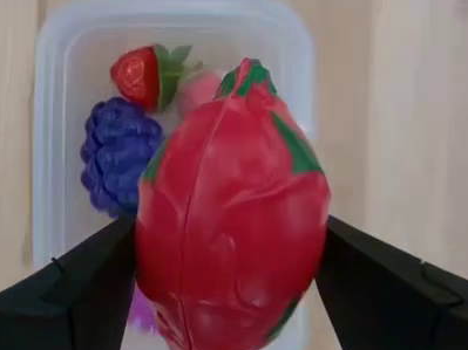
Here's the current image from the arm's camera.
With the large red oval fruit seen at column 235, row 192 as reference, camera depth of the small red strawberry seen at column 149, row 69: farther.
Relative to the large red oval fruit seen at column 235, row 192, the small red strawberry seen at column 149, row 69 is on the left in the image.
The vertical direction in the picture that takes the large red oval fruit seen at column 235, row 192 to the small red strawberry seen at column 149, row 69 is up.
